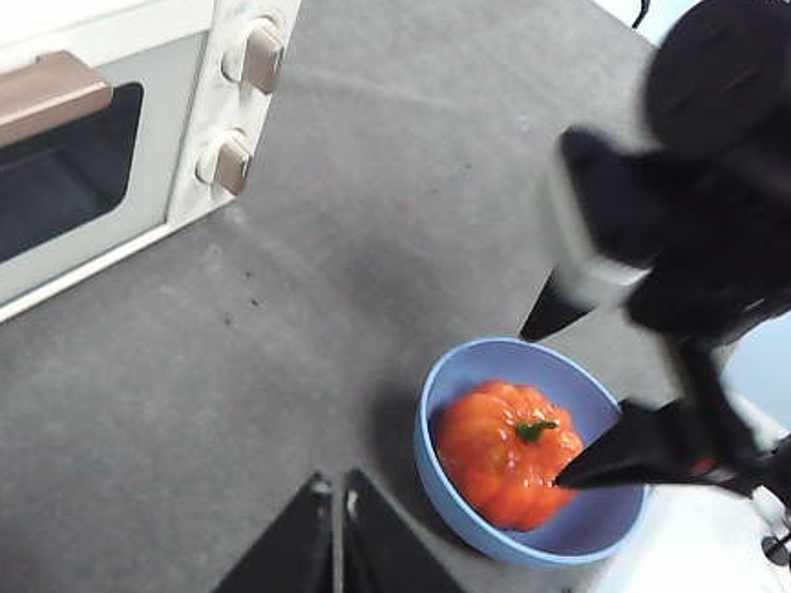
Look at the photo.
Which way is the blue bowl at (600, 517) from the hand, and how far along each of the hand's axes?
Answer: Right: 146 mm, then down: 206 mm, then forward: 278 mm.
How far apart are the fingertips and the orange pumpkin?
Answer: 337 mm.
